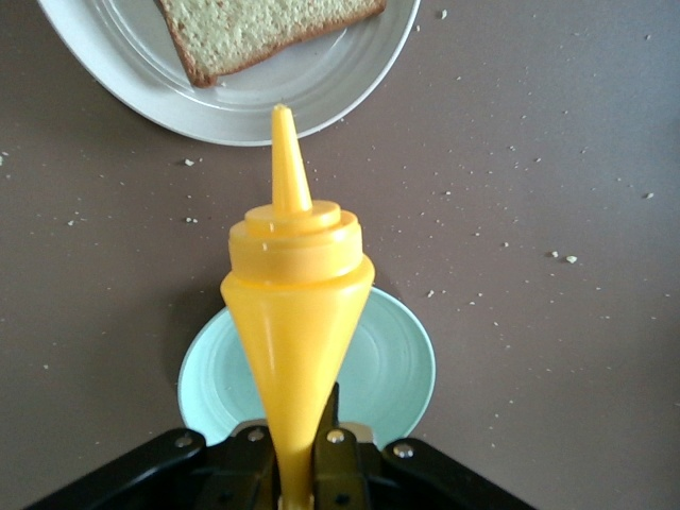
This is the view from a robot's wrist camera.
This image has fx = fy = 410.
Along the camera's viewing axis, the yellow squeeze bottle located at (293, 318) is 4.2 in out.
The depth gap between the spot at pixel (122, 155) and the farther spot at pixel (626, 203) is 2.9 in.
As for the spot at pixel (327, 381) and the spot at pixel (378, 265), the farther away is the spot at pixel (378, 265).
The estimated depth of the spot at pixel (453, 68) from the camera is 10.5 in.
The estimated depth of the spot at pixel (129, 255) from the camera is 11.0 in.
From the viewpoint of this photo, the spot at pixel (515, 153) is 11.6 in away.
The straight-line distance between the spot at pixel (129, 255) and the yellow squeeze bottle located at (293, 318) is 8.6 in.
